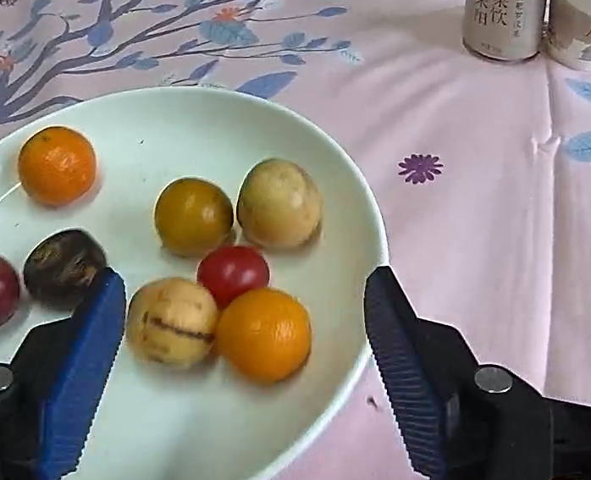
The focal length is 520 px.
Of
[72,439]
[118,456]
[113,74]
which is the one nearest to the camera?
[72,439]

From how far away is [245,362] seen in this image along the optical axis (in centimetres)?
19.7

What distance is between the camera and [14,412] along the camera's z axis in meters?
0.07

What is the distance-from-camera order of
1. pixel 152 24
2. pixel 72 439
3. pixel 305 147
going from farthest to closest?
pixel 152 24, pixel 305 147, pixel 72 439

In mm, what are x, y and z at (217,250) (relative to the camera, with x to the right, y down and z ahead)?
(-34, 5, 228)

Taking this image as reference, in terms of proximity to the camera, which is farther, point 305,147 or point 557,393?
point 305,147

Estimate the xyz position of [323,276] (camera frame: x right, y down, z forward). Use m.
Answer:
(0.012, 0.016, 0.228)

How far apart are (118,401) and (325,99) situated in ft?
0.78

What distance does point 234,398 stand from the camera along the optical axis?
0.680ft

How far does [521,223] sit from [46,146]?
260 mm

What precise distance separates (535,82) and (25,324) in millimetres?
359

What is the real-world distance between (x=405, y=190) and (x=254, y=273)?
108 millimetres

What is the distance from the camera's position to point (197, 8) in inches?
17.89

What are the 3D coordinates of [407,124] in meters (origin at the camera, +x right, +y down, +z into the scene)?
(0.072, -0.071, 0.322)

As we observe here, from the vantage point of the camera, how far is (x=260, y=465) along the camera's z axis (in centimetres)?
16.5

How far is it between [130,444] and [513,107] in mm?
300

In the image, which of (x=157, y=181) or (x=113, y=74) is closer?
(x=157, y=181)

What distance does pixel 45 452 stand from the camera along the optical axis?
0.222 ft

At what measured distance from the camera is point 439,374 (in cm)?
8.7

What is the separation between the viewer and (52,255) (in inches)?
9.08

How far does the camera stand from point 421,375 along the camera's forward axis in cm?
8.8

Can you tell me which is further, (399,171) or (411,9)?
(411,9)

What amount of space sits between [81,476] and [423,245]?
190mm
